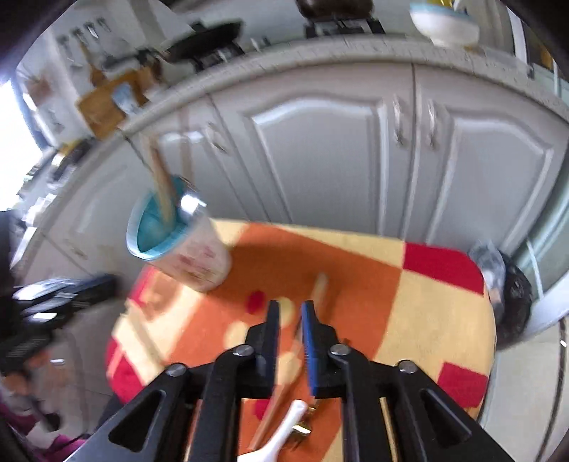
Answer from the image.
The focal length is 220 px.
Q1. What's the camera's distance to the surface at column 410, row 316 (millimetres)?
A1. 219 millimetres

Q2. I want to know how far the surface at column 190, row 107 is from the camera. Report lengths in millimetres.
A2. 434 millimetres

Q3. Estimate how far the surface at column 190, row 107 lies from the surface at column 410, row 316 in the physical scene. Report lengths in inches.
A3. 24.9 inches

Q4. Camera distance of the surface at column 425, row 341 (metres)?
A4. 0.196 metres

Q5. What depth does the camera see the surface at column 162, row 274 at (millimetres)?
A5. 372 millimetres

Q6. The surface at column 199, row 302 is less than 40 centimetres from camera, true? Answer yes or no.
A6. yes

